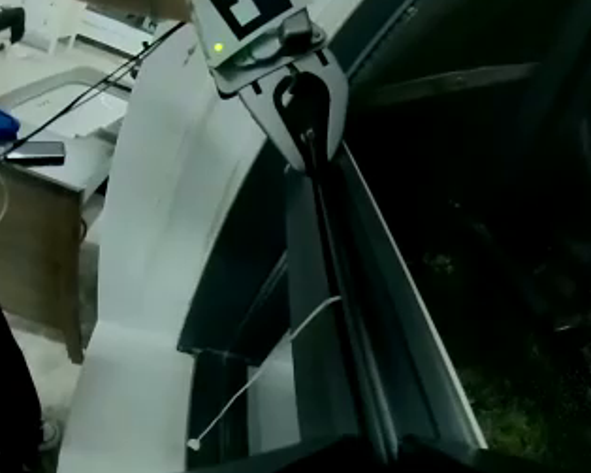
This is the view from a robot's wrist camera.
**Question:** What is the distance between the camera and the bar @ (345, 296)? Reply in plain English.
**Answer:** About 5.8 in from the camera.

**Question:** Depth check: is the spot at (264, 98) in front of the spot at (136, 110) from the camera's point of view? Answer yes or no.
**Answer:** Yes

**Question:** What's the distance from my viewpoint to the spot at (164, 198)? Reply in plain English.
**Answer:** 22.0 in from the camera.

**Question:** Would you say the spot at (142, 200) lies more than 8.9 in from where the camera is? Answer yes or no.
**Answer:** Yes

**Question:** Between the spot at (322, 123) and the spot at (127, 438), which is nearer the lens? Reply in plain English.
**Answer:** The spot at (322, 123) is in front.

